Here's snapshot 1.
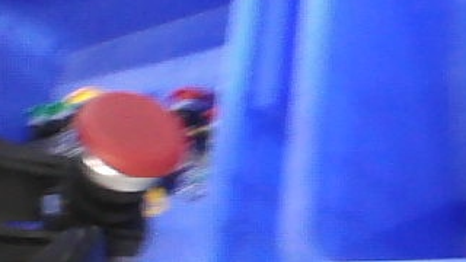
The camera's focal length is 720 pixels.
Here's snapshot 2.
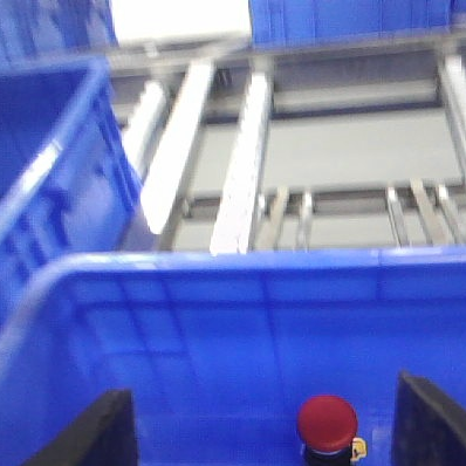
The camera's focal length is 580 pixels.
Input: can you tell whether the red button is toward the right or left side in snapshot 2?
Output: right
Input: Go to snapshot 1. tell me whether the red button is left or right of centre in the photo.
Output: left
